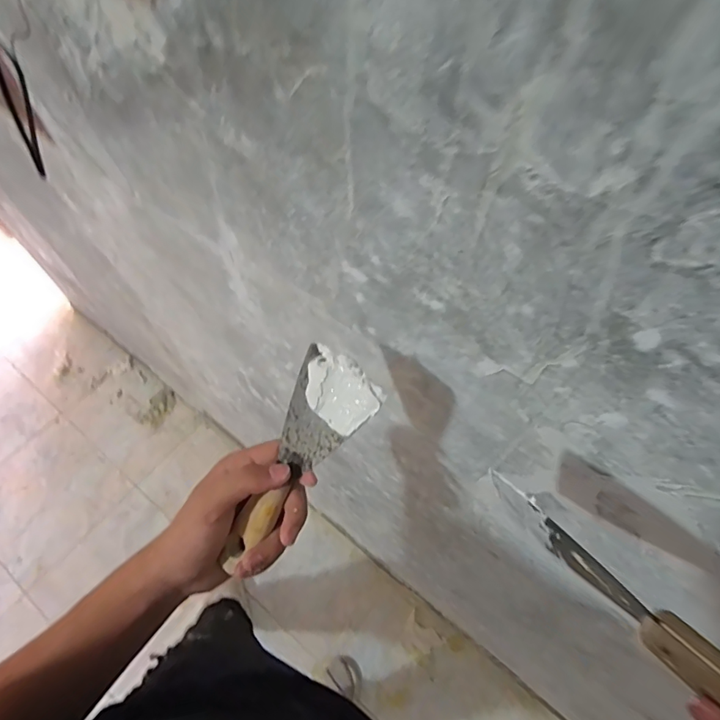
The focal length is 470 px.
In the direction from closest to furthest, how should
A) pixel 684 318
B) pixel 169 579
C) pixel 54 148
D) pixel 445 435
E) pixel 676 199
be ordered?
pixel 676 199 < pixel 684 318 < pixel 169 579 < pixel 445 435 < pixel 54 148

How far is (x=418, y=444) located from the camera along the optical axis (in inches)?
19.65

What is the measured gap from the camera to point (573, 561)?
9.66 inches

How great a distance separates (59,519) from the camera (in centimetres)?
145.3

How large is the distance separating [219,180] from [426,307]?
0.651 feet

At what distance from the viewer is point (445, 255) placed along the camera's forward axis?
0.268m

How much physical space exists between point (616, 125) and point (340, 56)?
12.4 cm

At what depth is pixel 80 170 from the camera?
582 millimetres

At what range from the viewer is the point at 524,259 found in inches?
9.18

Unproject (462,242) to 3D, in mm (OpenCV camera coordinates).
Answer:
(55, -63, 251)

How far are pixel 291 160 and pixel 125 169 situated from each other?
0.938 feet

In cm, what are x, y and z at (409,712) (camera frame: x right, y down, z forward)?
(12.7, 91.3, 120.2)

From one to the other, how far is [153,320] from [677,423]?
907 millimetres

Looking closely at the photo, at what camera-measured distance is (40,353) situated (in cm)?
160.8

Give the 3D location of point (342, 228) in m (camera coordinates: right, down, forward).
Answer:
(-0.012, -0.088, 0.314)

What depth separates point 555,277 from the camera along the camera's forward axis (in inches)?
8.99

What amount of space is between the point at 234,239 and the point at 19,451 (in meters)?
1.563

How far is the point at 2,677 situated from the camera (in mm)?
333

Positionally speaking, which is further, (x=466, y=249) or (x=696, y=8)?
(x=466, y=249)

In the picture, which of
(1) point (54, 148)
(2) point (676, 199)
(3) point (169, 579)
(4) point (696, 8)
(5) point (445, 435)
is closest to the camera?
(4) point (696, 8)

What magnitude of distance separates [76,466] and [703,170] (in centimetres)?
171.8

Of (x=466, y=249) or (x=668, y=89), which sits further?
(x=466, y=249)

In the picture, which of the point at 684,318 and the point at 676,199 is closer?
the point at 676,199
